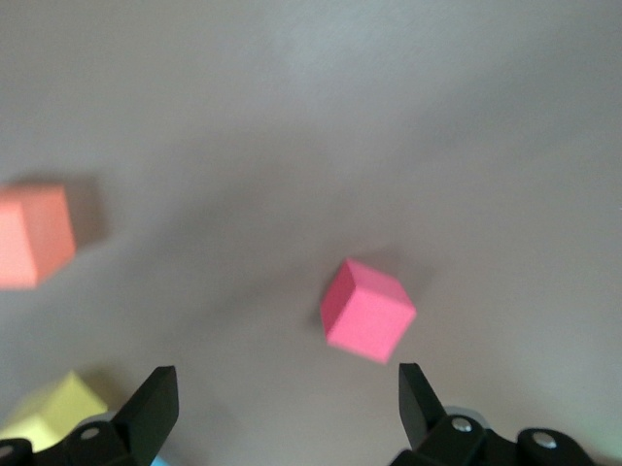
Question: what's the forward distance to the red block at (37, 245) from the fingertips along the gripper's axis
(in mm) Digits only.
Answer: 135

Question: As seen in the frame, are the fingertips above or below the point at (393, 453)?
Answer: above

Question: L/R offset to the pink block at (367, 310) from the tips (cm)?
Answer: 6.0 right

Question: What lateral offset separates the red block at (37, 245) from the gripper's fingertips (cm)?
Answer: 20.4 left

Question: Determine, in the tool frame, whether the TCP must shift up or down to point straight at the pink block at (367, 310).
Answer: down

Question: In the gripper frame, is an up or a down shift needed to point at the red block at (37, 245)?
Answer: up

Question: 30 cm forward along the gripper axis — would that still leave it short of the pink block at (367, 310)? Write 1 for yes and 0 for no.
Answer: 0

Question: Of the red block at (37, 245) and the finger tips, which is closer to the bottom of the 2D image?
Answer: the finger tips

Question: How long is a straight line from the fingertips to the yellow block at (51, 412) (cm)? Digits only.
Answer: 32.2

